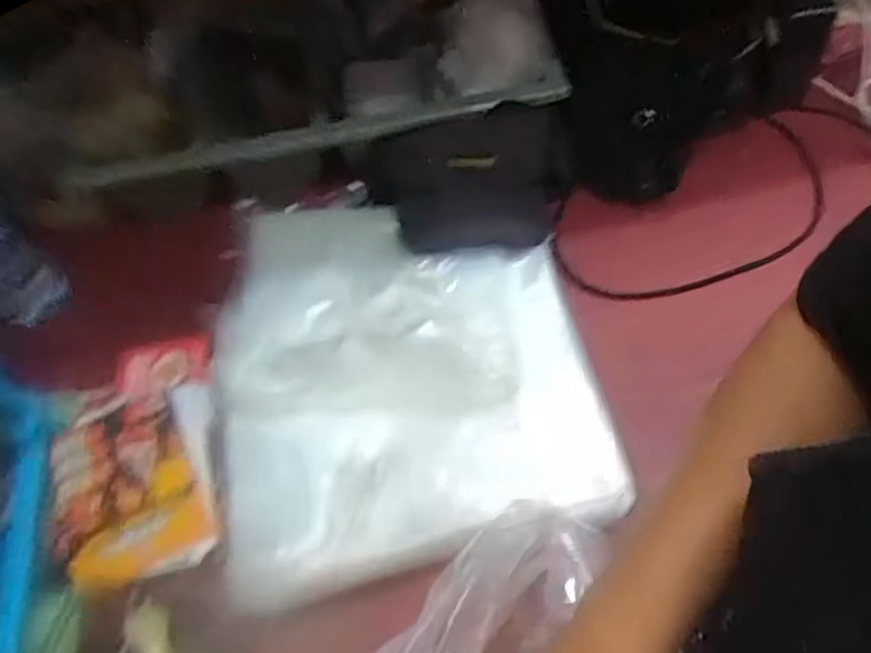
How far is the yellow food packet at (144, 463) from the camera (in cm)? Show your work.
Edge pixels: (134, 348), (134, 582)
Physical span ≈ 19.3 cm
Span in pixels = 582 - 348 = 234 px
Focal length ≈ 690 px
Depth = focal length × physical span / span in pixels = 690 × 19.3 / 234 = 56.9 cm
